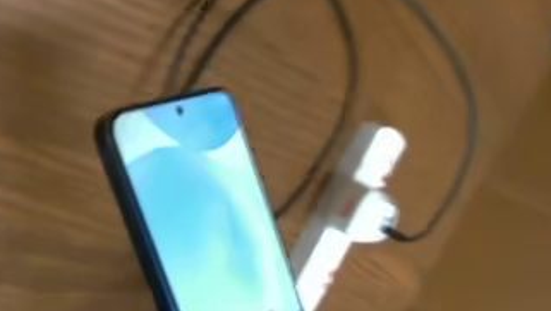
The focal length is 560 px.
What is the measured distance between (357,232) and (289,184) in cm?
7.7

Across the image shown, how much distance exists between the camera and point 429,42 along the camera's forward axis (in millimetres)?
555

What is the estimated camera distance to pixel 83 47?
294 millimetres

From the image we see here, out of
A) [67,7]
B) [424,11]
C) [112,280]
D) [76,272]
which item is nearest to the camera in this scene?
[67,7]

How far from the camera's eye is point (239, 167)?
22.3 centimetres

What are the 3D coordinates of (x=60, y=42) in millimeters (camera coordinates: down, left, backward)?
(-57, 108, -285)

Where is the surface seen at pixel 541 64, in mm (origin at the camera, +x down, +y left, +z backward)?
(-126, -374, -805)

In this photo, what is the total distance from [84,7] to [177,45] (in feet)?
0.212

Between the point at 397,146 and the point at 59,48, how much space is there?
0.347m

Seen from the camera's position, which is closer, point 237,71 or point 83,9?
point 83,9

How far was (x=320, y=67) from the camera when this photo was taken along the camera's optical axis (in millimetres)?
446

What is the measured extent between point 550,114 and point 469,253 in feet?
0.756

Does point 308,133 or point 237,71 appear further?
point 308,133

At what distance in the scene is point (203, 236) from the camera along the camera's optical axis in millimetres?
195

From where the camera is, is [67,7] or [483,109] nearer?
[67,7]

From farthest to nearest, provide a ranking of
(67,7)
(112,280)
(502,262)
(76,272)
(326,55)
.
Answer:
(502,262) → (326,55) → (112,280) → (76,272) → (67,7)

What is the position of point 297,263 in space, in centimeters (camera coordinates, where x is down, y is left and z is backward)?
(10.2, -2.1, -51.9)

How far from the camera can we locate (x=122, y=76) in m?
0.319

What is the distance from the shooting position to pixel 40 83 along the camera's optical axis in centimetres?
28.5

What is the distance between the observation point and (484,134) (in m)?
0.761

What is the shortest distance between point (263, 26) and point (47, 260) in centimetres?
20.4

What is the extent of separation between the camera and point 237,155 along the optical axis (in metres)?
0.223

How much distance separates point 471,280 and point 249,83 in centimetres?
56.2
